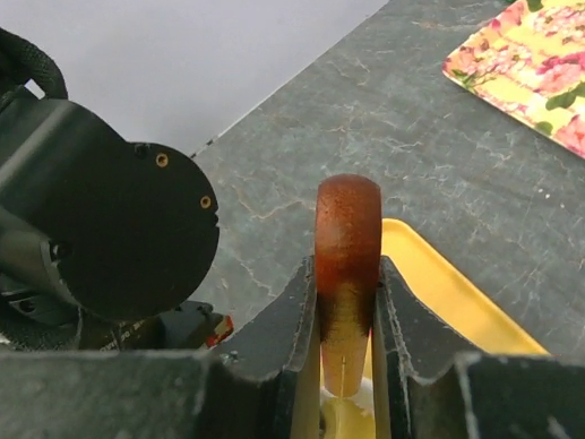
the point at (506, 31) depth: 17.2 inches
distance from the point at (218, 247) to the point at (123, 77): 12.0 inches
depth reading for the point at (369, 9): 27.4 inches
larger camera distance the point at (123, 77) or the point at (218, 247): The point at (123, 77)
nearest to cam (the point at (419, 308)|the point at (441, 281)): The point at (419, 308)
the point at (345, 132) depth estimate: 19.4 inches
